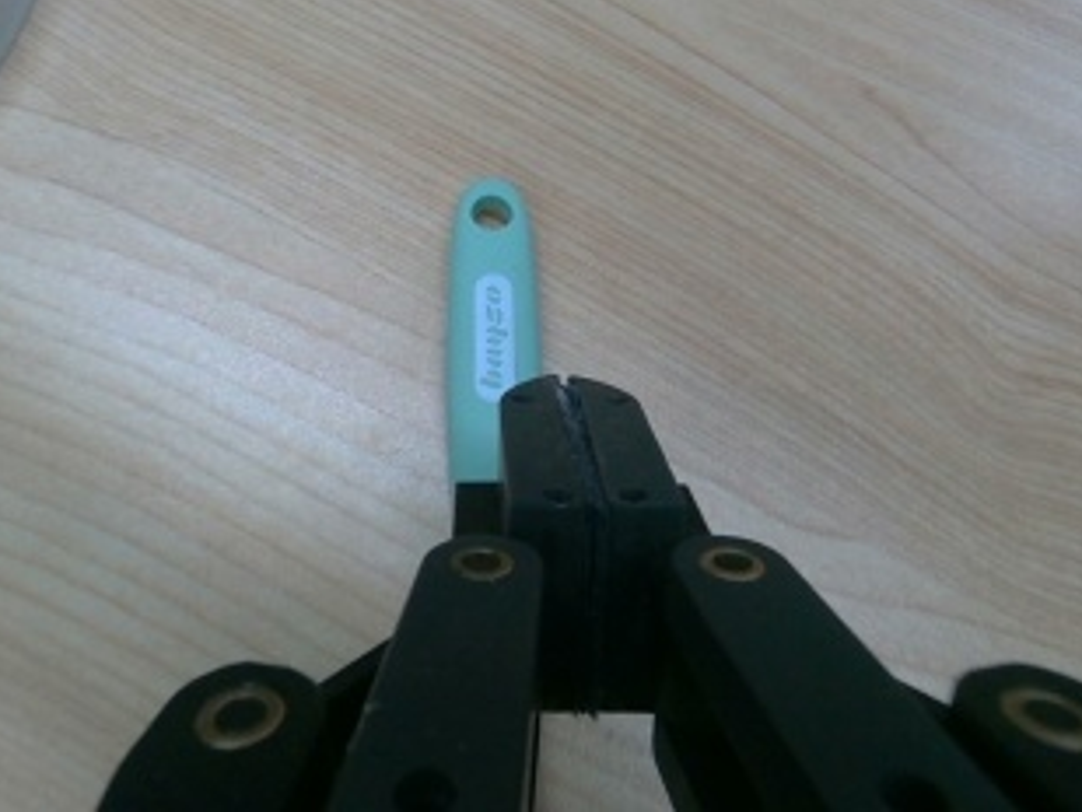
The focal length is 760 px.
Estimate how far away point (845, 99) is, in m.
0.167
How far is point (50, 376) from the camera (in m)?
0.139
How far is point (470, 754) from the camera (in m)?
0.049
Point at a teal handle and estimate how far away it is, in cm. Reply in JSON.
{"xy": [491, 260], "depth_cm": 14.3}
